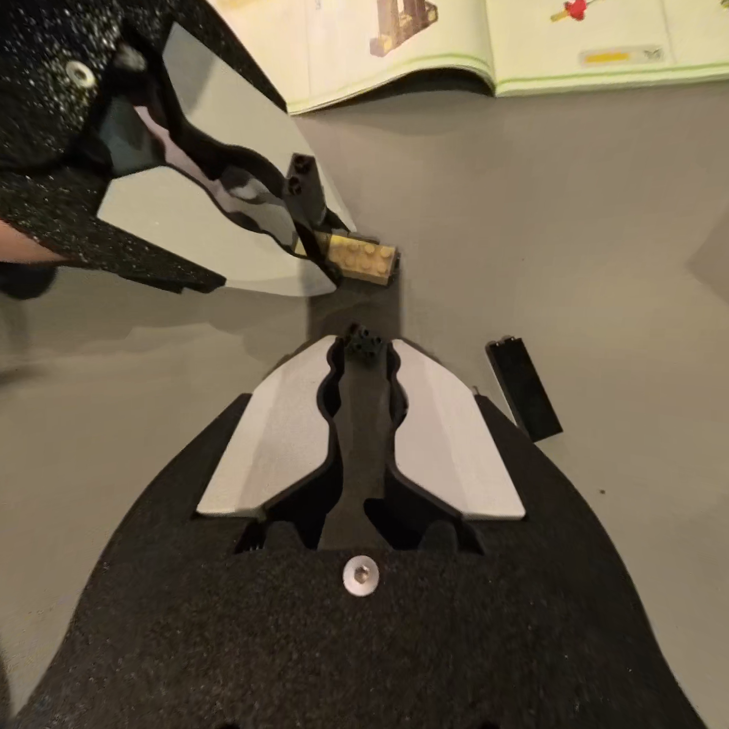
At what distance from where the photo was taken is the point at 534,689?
0.039 metres

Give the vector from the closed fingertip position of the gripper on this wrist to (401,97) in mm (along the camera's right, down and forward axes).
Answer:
(21, -144, 33)

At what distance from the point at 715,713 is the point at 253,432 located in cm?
23.4

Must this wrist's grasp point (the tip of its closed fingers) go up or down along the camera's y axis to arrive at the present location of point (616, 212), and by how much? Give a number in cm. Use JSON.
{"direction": "up", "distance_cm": 7.2}

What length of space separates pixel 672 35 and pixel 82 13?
11.16 inches

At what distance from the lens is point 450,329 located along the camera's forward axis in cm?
15.9

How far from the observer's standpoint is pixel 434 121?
0.570 feet

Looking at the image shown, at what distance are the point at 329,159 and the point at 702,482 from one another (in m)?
0.251

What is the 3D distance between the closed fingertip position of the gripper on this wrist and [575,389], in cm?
10.8

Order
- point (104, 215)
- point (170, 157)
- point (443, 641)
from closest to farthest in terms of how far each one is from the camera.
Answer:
point (443, 641) → point (104, 215) → point (170, 157)

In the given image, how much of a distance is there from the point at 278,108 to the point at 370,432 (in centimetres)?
14.3

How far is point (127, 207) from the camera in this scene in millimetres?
98

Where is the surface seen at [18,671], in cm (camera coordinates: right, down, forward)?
(-15.8, 14.0, 14.0)

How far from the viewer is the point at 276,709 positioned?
37mm

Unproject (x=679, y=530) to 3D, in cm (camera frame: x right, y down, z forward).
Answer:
(14.9, 7.8, 14.4)

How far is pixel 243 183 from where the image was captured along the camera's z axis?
165 mm

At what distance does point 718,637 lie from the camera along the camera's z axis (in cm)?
13.8

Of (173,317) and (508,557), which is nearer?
(508,557)

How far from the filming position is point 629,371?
154 millimetres

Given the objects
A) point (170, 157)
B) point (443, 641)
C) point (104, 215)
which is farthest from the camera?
point (170, 157)

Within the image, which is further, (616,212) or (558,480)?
(616,212)

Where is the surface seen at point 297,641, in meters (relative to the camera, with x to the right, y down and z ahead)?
(-0.009, 0.039, 0.043)

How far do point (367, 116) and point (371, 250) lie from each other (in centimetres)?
9.0

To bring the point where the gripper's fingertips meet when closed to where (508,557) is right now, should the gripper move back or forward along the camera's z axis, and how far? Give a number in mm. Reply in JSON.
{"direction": "back", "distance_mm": 88}

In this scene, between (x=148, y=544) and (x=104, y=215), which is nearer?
(x=148, y=544)

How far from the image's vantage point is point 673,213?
0.164 m

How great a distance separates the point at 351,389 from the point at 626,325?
0.145 meters
